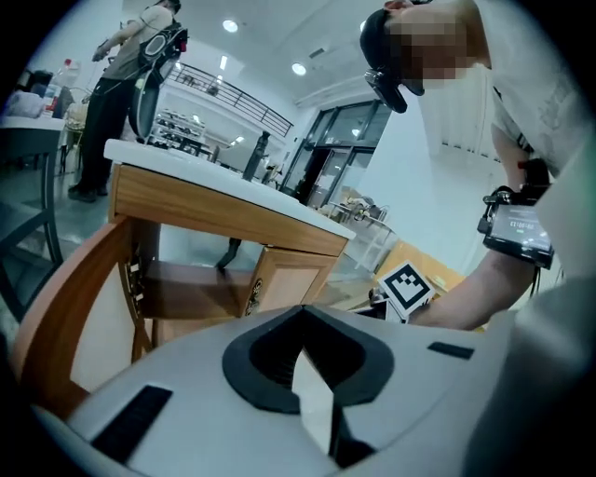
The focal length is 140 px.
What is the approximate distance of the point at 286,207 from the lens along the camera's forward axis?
27.9 cm

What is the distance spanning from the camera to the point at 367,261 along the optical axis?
2.240m

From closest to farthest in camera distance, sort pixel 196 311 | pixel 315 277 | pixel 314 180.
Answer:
pixel 196 311
pixel 315 277
pixel 314 180

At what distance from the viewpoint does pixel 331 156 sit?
3907mm

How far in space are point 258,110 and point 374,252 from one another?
633.0 centimetres

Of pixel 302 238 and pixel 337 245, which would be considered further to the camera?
pixel 337 245

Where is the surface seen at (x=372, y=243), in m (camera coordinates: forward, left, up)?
(1.954, -1.073, -0.102)

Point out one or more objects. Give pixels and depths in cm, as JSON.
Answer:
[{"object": "bare wooden shelf", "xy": [186, 289], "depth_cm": 35.0}]

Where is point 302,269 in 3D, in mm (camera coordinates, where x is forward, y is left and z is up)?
(409, -7, -98)

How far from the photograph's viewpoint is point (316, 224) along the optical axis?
1.140ft

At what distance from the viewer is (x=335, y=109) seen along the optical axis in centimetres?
397.7

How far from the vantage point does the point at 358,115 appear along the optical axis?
3365mm

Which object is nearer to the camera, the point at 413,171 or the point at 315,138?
the point at 413,171

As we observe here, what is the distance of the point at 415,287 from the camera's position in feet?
0.512

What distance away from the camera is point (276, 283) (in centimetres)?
37.5

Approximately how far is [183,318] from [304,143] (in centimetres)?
572.8

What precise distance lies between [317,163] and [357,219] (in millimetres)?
3142

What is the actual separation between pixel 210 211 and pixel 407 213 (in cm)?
270.0
